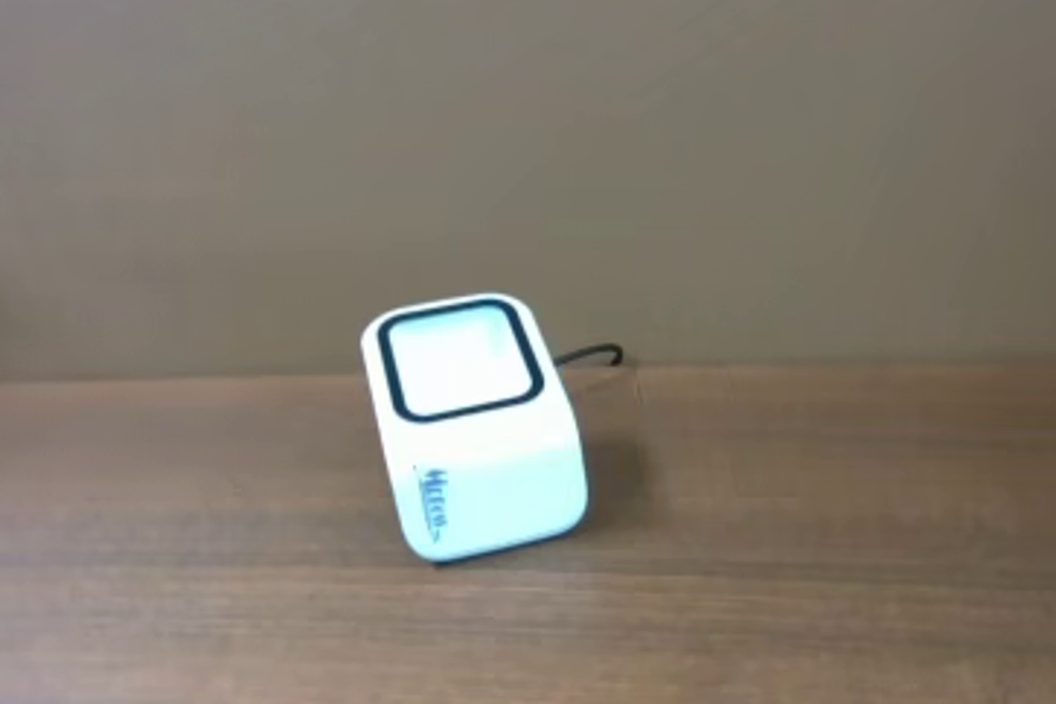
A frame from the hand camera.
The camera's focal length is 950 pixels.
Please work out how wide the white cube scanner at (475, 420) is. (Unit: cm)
9 centimetres.

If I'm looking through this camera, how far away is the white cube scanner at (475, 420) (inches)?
17 inches.

